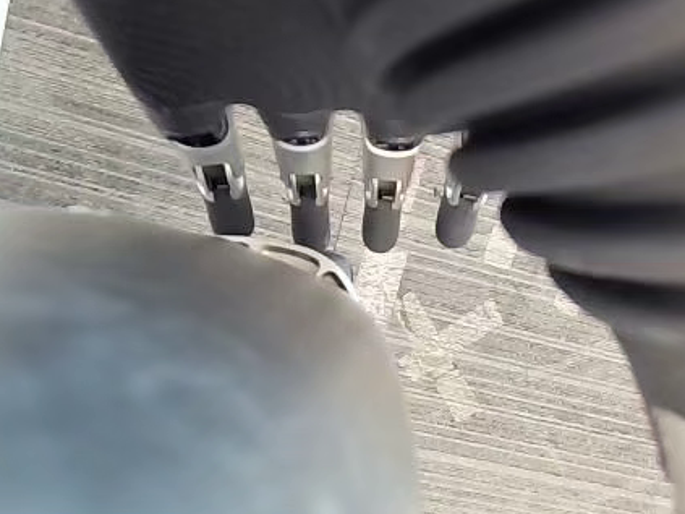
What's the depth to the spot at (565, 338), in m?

~0.701 m

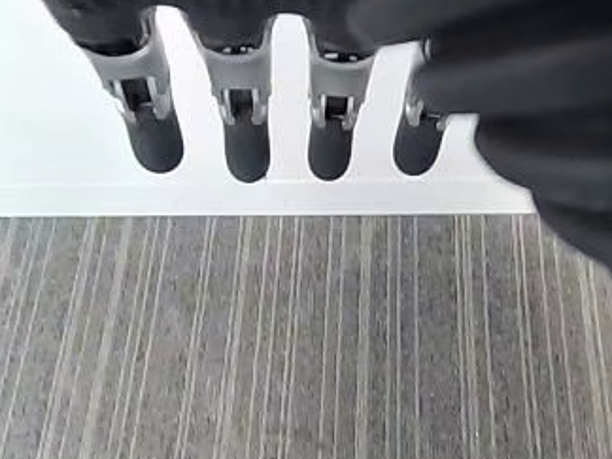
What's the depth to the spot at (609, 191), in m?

~0.065 m

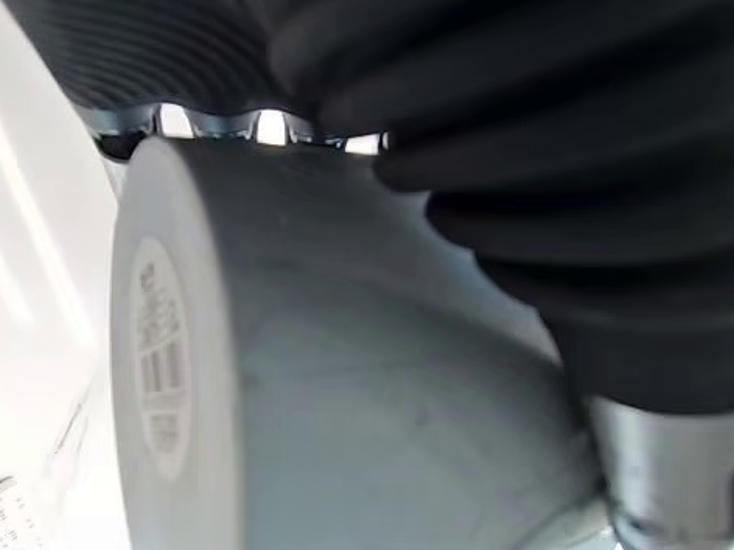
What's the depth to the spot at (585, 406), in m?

~0.080 m

